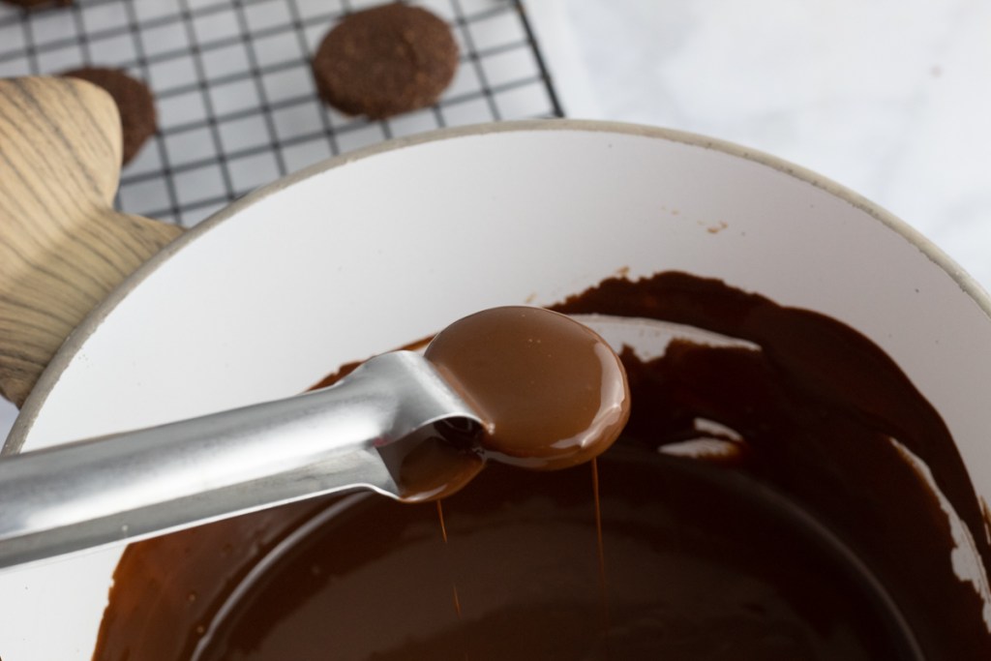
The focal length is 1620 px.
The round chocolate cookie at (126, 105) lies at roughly 0.53 meters from the camera.
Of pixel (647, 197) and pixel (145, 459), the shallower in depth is pixel (145, 459).
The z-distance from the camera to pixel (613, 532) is 0.46 meters.
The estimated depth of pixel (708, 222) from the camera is 0.41 meters.
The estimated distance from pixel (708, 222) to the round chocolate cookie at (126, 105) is 0.22 meters.
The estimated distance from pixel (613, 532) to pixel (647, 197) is 0.10 meters.
